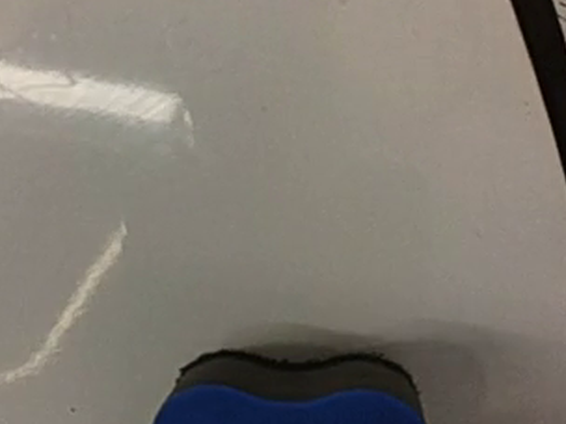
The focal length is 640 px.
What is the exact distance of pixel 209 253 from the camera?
95 millimetres

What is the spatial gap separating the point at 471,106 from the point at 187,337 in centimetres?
5.6

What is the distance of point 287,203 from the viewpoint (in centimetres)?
9.3

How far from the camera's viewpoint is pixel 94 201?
92mm

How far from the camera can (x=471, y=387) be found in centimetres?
10.3

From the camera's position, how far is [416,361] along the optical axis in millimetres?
101

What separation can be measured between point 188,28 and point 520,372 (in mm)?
78

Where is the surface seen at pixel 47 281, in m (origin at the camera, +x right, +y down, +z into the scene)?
(-0.037, 0.011, 0.096)

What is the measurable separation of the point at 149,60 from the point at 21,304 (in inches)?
1.76

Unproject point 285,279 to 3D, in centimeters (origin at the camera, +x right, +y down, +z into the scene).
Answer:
(0.0, 1.0, 9.6)

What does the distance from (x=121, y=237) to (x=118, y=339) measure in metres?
0.018

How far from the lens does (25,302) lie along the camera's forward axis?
0.097 meters

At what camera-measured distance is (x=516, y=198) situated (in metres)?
0.093

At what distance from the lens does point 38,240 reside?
0.307ft

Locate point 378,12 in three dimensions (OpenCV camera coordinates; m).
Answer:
(0.013, -0.028, 0.084)

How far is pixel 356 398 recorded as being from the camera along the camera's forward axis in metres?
0.078

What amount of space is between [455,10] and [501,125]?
0.060 feet

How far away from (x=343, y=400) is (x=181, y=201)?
3.7 cm
